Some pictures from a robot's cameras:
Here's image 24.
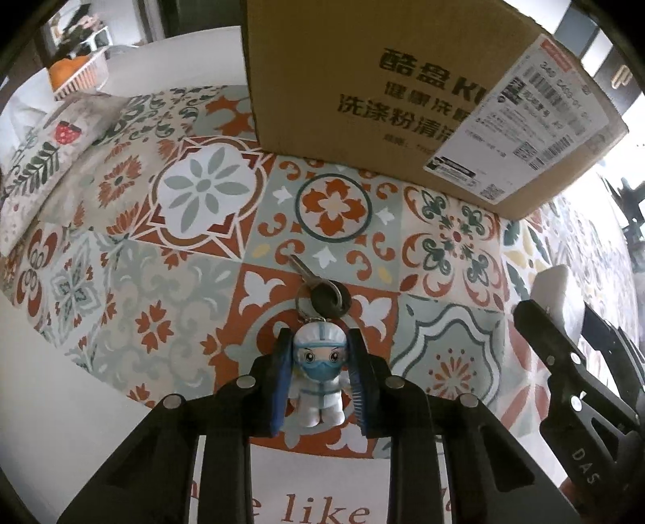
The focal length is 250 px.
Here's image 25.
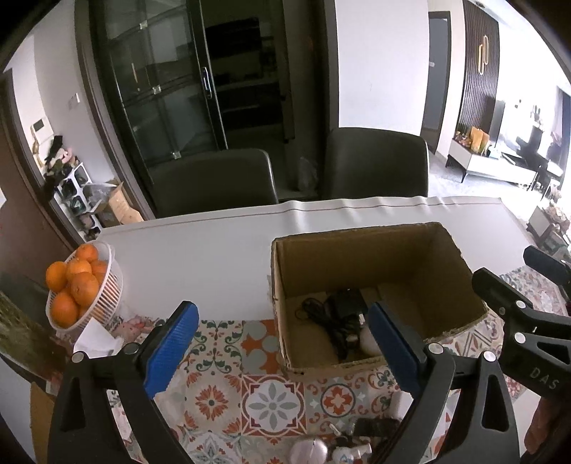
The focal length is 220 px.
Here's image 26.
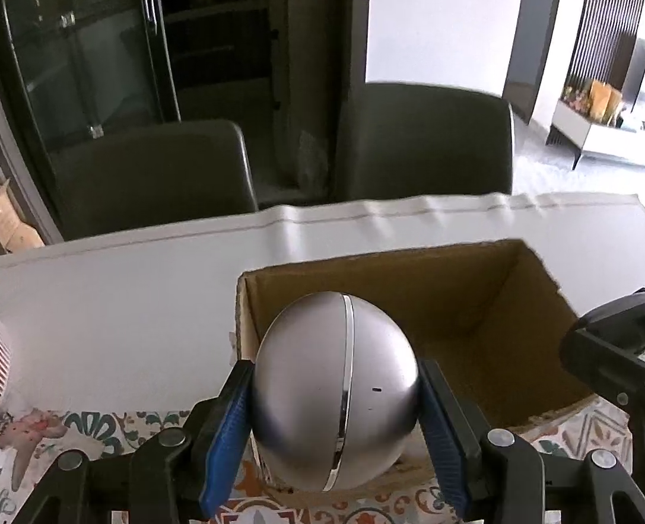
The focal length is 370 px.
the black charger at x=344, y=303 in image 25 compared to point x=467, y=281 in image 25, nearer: point x=467, y=281 in image 25
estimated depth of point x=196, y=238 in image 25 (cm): 49.7
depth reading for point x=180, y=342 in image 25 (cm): 8.6
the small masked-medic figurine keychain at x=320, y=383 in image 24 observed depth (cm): 10.9
